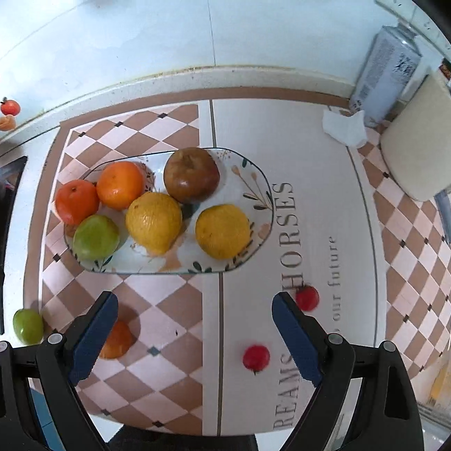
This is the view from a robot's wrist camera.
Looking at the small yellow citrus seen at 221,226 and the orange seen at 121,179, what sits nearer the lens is the small yellow citrus.
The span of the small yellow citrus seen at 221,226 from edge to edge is 2.1 inches.
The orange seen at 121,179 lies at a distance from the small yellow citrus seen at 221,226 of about 5.1 inches.
